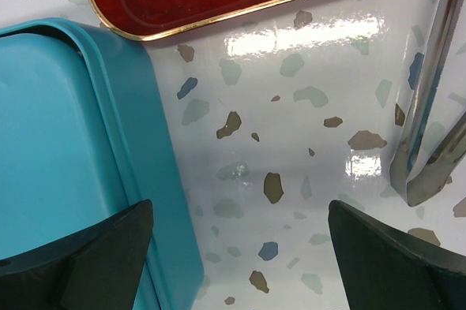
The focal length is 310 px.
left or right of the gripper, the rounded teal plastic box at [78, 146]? left
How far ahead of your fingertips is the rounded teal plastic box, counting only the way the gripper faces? 0.9 cm
